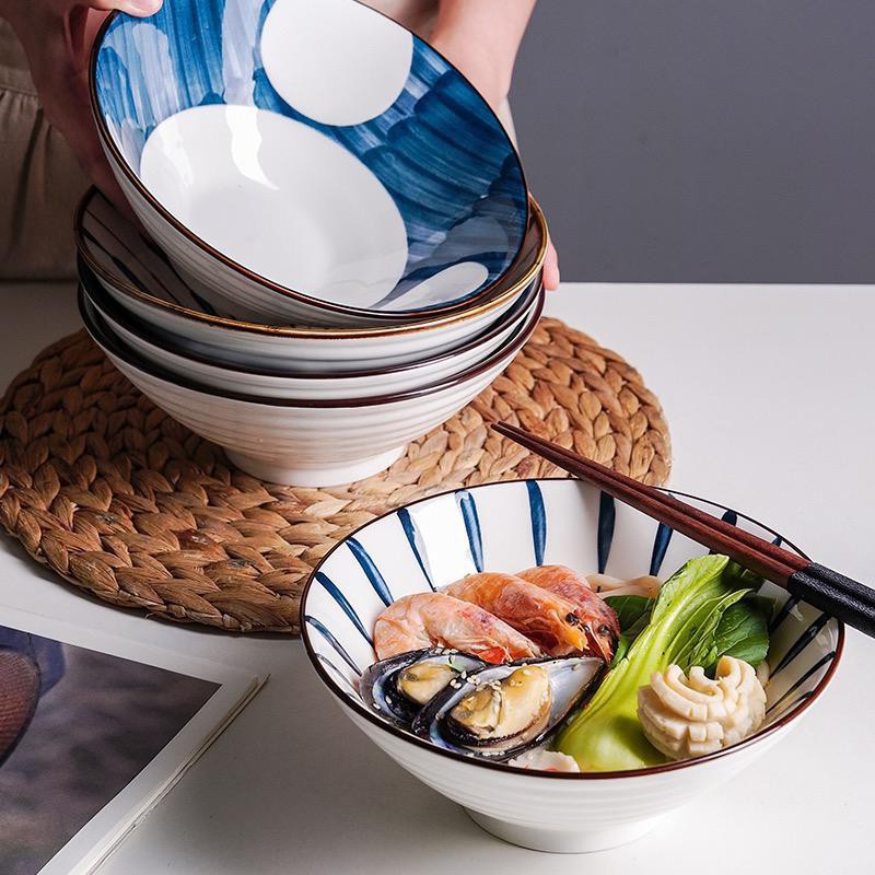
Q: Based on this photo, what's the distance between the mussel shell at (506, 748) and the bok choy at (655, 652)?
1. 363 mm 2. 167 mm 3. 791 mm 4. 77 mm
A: 4
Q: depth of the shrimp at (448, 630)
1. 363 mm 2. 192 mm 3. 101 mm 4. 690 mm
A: 4
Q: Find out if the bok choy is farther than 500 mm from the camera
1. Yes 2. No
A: 1
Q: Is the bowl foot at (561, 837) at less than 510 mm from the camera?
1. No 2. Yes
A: 1
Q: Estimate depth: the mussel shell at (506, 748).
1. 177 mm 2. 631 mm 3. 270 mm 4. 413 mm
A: 2
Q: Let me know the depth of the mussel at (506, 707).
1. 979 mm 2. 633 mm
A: 2
